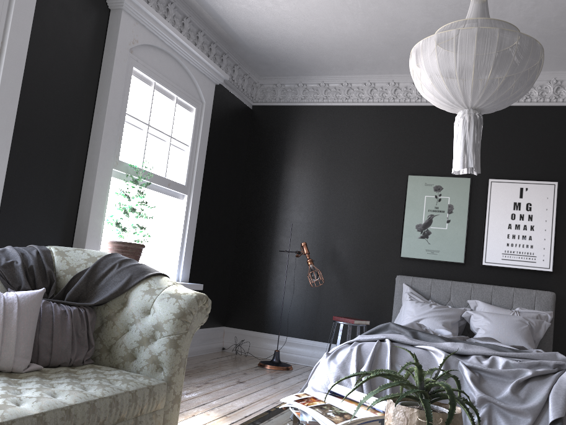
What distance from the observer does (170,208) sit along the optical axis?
6.44m

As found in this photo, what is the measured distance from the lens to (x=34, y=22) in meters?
4.21

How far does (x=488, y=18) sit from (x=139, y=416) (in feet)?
9.77

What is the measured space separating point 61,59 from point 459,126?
10.5 ft

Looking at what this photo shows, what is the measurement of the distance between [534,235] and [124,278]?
4917mm

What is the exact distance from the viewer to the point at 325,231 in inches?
290

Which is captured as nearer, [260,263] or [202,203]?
[202,203]

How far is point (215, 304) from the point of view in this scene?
7370 mm

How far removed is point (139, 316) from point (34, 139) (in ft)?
5.97

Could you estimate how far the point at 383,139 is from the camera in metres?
7.29

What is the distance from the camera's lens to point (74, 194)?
4743 millimetres

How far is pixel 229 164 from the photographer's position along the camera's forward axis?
24.5ft

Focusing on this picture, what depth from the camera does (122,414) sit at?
2824 mm

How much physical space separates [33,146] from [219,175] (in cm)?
313

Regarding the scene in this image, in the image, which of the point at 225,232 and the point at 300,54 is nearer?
the point at 300,54

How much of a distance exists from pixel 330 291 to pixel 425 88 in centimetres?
426

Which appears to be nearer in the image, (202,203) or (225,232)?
(202,203)

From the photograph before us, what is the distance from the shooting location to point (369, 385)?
403 cm

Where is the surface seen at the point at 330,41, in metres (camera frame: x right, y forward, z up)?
(0.55, 6.48, 2.01)

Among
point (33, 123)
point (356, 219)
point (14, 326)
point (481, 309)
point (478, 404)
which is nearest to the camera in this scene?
point (14, 326)

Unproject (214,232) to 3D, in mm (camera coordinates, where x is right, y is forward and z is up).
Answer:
(-901, 7197, -268)

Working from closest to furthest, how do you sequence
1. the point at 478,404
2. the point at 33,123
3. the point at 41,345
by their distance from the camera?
the point at 41,345 → the point at 478,404 → the point at 33,123

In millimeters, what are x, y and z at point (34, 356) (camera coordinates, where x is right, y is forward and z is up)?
(-1383, 3052, -800)
